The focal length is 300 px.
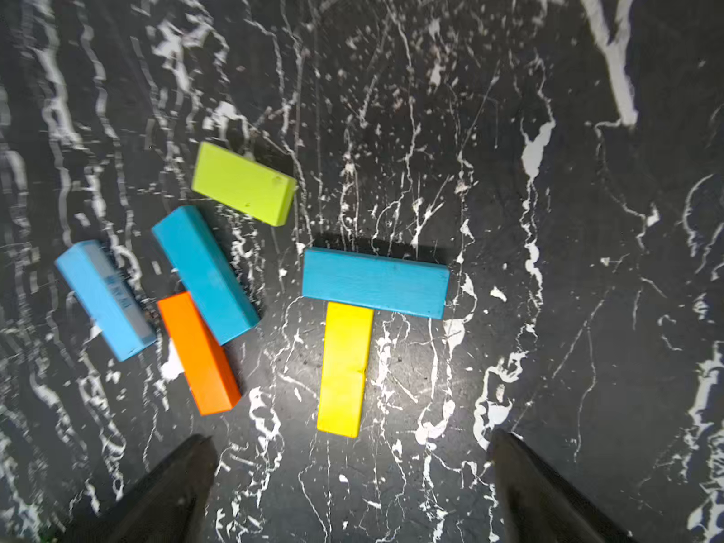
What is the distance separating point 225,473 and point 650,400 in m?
0.316

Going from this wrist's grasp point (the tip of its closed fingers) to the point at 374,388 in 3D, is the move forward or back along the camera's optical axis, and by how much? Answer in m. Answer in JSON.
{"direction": "forward", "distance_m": 0.126}

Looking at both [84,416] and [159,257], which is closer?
[159,257]

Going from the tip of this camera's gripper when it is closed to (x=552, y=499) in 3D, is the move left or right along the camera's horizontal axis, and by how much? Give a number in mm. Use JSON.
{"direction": "right", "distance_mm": 47}

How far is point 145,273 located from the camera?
0.230 metres

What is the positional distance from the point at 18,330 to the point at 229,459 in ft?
0.717

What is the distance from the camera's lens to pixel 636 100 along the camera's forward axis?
16.3 cm

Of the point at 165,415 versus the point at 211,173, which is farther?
the point at 165,415

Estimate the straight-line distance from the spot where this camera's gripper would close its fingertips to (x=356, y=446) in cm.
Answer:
15.6

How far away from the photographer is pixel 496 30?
16.5 centimetres

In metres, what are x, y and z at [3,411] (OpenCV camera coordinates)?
(-0.354, 0.128, 0.286)

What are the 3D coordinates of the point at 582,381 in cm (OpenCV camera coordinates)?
(13.9, 6.5, 19.5)

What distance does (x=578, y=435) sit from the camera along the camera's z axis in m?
0.202

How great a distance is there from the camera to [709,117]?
16.1 centimetres

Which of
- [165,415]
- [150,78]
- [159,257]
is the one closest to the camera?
[150,78]

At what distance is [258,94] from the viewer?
0.191 m

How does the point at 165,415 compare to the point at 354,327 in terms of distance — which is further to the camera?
the point at 165,415

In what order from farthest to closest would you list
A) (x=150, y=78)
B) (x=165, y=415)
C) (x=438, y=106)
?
(x=165, y=415), (x=150, y=78), (x=438, y=106)

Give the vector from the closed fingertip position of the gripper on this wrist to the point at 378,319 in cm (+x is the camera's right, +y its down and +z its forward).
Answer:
(1.3, -2.1, 11.5)

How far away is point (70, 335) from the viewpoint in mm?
253

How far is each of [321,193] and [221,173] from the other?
0.063 m

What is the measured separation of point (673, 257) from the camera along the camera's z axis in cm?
17.5

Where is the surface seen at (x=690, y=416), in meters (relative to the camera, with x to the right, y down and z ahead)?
(0.200, 0.082, 0.190)

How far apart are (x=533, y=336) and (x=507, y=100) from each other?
131 millimetres

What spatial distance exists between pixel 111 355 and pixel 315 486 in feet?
0.655

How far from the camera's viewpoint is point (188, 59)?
0.193 meters

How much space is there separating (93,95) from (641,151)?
0.343 m
